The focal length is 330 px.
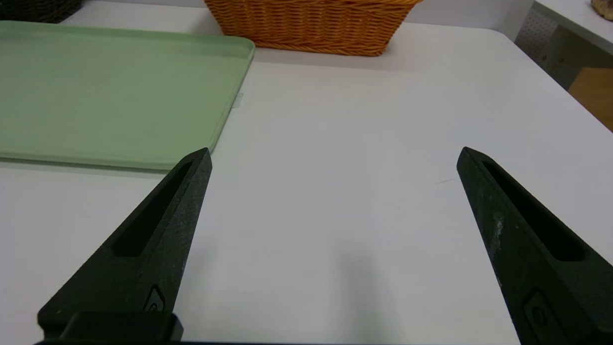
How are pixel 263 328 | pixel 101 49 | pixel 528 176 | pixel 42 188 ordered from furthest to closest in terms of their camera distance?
1. pixel 101 49
2. pixel 528 176
3. pixel 42 188
4. pixel 263 328

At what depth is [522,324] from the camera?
0.257ft

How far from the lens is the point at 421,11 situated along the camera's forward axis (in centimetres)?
55.8

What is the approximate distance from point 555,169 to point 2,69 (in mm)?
587

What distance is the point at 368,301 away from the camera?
0.190 meters

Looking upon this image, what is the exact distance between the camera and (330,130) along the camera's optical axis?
1.032 feet

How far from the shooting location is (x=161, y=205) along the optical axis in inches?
3.53

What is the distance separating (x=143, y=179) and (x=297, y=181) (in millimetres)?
121

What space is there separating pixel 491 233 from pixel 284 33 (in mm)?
402

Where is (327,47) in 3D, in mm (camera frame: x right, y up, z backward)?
(29, 171, -442)

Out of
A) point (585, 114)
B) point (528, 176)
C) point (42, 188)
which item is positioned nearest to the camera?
point (42, 188)

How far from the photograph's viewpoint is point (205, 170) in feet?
0.364

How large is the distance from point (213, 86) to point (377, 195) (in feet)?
0.737

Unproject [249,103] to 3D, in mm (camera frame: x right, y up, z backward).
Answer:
(-60, 73, -343)

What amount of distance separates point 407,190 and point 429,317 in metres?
0.102

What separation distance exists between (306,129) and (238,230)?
131mm

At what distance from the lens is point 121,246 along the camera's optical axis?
76 millimetres

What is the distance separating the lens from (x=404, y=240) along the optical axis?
0.732ft

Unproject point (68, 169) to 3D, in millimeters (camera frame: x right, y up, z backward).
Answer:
(-192, 3, -258)

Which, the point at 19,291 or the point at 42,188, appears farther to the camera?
the point at 42,188

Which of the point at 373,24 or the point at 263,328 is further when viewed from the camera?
the point at 373,24

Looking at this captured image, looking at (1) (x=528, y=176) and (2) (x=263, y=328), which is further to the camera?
(1) (x=528, y=176)

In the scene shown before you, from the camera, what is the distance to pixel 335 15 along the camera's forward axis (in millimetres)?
397
